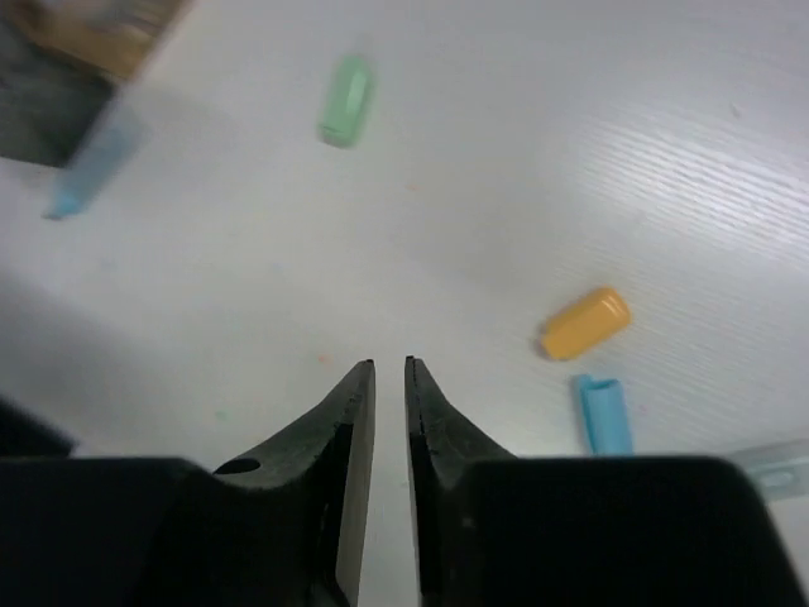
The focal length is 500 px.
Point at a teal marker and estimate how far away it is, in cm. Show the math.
Pixel: (352, 85)
Edge pixels: (335, 144), (360, 57)
Size in the image = sqrt((360 - 335)^2 + (144 - 57)^2) = 91 px
Physical size ≈ 5.1 cm
Distance from the camera = focal length * physical size / size in the image = 500 * 5.1 / 91 = 28.0 cm
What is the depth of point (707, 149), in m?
0.25
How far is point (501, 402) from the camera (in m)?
0.28
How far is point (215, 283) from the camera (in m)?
0.33
